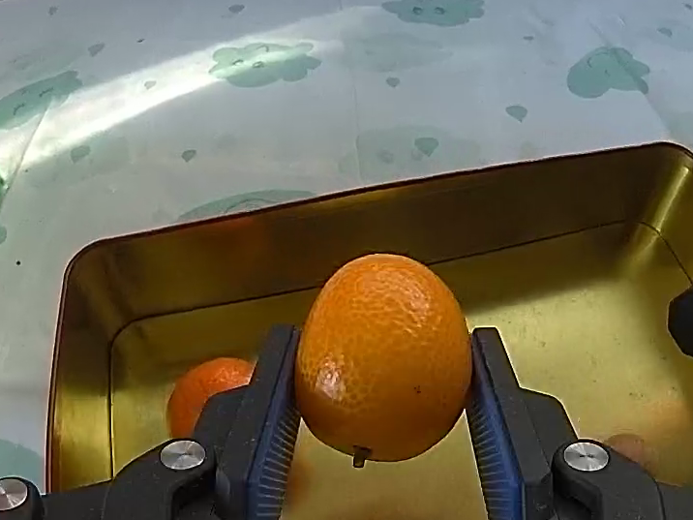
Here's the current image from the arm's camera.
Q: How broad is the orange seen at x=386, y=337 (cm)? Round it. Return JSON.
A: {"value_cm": 3}
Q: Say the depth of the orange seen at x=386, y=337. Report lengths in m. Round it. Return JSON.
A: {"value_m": 0.10}
